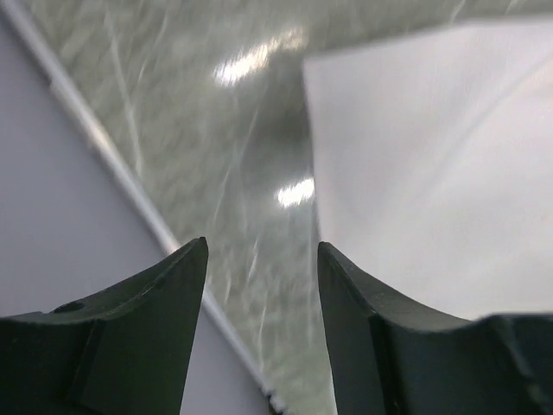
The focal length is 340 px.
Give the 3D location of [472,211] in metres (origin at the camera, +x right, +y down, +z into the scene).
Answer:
(0.152, 0.001, 0.259)

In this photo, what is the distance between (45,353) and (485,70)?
268 mm

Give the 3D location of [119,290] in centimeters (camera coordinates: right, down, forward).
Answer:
(-4.1, 2.1, 9.0)

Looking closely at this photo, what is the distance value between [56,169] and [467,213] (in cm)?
30.4

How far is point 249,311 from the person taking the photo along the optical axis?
302mm

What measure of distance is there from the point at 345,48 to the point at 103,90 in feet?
0.548

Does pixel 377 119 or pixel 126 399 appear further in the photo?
pixel 377 119

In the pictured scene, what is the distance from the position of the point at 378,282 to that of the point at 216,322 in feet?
0.797

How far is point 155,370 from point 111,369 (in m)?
0.026

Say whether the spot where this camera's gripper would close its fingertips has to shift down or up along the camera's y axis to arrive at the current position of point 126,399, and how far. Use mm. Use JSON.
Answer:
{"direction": "down", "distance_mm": 25}

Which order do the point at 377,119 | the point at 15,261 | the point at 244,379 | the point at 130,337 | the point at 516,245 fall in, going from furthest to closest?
the point at 244,379
the point at 516,245
the point at 377,119
the point at 15,261
the point at 130,337

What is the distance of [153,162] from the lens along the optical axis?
0.252 meters

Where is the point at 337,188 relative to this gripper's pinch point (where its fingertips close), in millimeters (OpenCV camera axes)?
(53, -33, 106)

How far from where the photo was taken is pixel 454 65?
0.721 ft

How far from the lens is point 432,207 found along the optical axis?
259 mm

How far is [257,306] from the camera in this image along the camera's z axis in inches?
11.79

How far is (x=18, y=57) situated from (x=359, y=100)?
23.1cm

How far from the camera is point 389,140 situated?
240 millimetres

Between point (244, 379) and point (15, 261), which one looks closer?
point (15, 261)

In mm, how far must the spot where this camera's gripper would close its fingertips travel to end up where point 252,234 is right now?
124

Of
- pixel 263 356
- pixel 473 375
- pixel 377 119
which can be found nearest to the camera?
pixel 473 375

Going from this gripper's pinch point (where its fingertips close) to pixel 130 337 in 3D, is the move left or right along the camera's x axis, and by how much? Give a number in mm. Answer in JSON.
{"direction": "left", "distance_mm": 26}

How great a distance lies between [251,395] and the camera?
1.161 feet

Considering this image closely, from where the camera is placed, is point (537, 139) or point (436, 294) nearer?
point (537, 139)

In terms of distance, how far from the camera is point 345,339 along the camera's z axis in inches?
3.71

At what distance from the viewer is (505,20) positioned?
209mm

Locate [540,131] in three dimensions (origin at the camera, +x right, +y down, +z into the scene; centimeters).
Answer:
(18.6, -5.5, 23.4)
